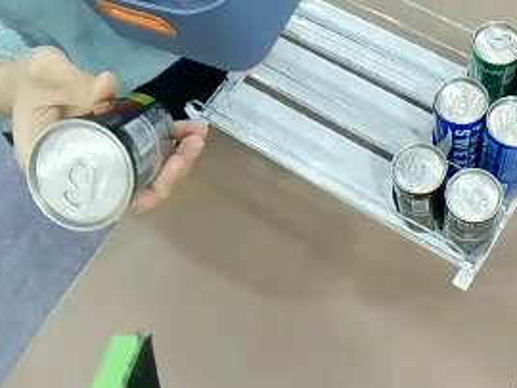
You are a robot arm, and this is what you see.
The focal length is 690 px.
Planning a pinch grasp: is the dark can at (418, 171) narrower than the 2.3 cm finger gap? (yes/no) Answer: no
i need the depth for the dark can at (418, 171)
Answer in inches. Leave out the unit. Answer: 24.6
